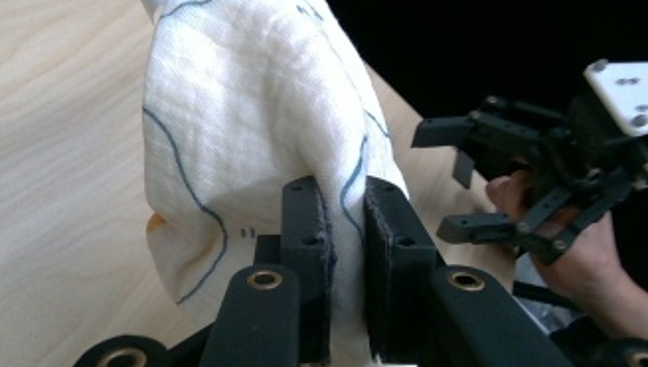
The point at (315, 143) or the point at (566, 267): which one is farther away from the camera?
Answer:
The point at (566, 267).
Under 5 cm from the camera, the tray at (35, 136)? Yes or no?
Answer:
Not in view.
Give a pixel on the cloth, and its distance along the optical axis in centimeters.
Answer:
(247, 97), 10 cm
